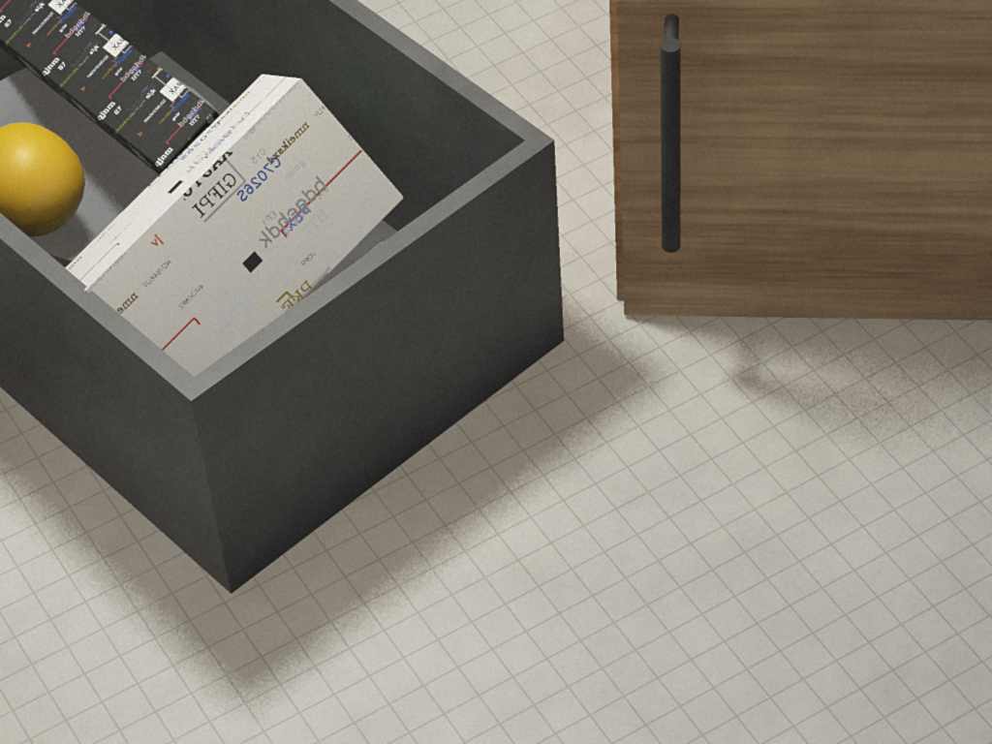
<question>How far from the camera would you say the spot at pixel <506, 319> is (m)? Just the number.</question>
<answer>1.63</answer>
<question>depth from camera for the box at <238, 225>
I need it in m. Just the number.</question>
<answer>1.54</answer>
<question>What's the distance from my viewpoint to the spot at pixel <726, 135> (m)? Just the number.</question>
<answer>1.58</answer>
